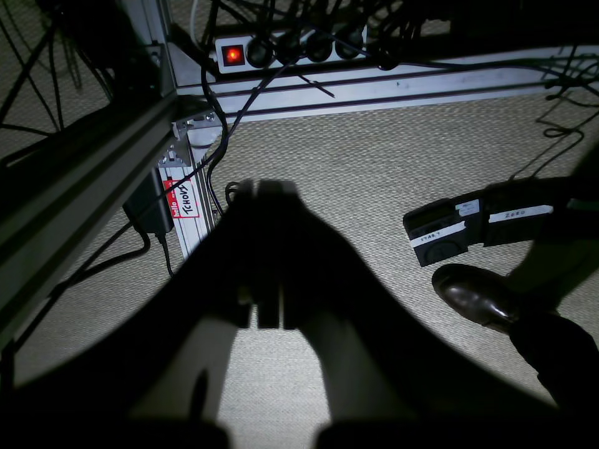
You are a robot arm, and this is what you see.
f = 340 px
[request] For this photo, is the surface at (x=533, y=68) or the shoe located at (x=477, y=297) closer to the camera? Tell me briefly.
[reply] The surface at (x=533, y=68) is closest.
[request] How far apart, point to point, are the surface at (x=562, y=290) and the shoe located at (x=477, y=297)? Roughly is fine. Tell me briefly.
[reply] Approximately 239 mm.
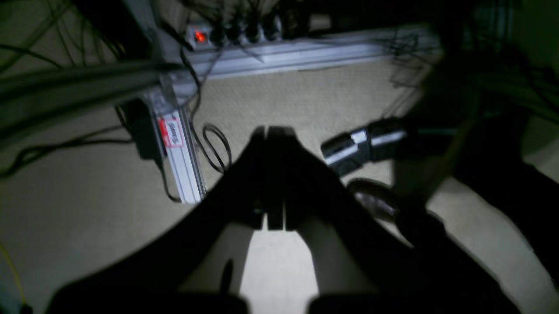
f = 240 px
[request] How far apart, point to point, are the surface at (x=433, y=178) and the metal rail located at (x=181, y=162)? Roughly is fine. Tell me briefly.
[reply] Approximately 825 mm.
